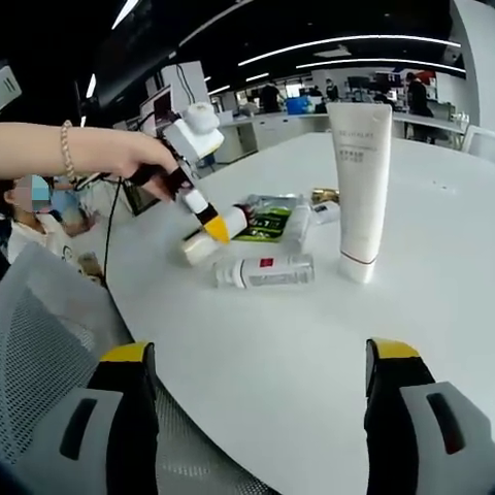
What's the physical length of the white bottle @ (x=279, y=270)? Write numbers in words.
Twelve centimetres

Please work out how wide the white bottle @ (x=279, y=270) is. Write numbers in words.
Three centimetres

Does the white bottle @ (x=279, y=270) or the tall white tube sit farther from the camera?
The white bottle

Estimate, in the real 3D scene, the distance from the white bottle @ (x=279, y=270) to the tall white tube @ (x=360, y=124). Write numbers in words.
Seventeen centimetres

